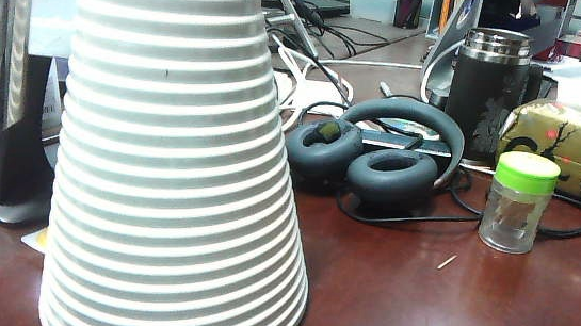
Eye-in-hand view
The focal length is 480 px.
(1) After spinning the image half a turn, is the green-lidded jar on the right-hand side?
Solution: No
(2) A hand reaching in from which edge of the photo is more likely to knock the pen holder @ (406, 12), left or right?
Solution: Right
